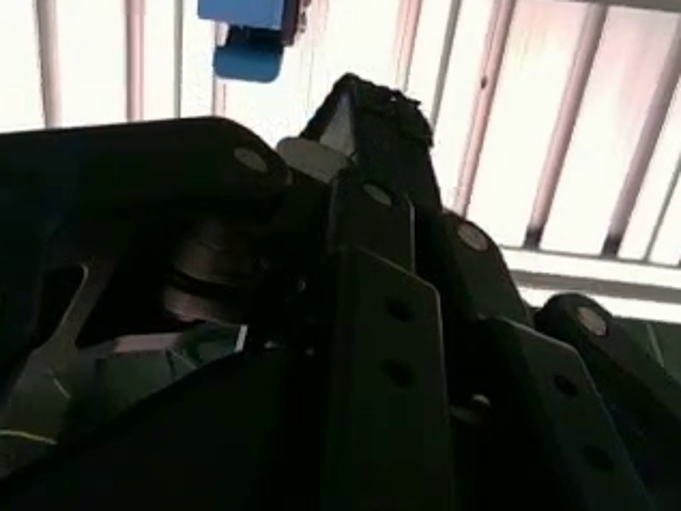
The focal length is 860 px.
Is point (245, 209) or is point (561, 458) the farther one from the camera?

point (245, 209)

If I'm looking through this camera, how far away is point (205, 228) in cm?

approx. 10.6 cm

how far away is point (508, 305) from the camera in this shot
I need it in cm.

approx. 11.7 cm

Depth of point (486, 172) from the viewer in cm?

approx. 41.1 cm

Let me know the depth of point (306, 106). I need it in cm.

approx. 39.3 cm

